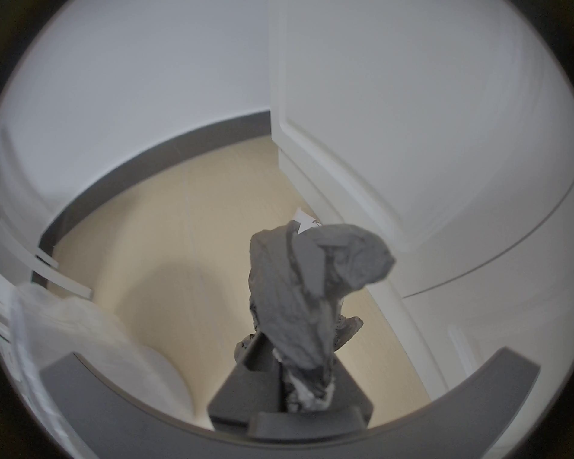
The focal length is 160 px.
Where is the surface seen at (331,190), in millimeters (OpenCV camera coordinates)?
(66, -57, 222)

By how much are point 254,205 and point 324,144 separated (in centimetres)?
21.0

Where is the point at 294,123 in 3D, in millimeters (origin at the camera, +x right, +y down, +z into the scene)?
(13, -180, 236)

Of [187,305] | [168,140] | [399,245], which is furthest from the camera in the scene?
[168,140]

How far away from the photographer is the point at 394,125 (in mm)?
98

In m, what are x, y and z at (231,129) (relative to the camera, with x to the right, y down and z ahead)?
(-0.185, -0.334, 0.452)

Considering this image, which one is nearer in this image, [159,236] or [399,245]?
[399,245]

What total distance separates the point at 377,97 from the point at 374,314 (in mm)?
305

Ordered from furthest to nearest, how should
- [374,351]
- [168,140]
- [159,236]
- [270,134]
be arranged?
[270,134] → [168,140] → [159,236] → [374,351]

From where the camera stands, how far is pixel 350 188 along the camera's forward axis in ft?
0.601

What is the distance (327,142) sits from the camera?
7.34 inches

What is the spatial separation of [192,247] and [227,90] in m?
0.449

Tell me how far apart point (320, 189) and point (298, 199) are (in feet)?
0.387

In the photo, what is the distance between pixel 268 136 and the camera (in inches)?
20.80

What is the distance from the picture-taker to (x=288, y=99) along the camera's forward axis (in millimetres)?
215

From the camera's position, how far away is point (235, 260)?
28.1cm

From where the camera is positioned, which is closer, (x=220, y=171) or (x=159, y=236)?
(x=159, y=236)

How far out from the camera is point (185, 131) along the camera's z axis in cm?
38.1

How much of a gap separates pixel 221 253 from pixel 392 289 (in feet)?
0.966

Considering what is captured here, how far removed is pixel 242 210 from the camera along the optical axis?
0.343 metres

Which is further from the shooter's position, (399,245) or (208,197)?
(208,197)

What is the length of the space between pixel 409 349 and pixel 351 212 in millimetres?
253

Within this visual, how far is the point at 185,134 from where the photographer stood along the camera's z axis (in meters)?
0.386
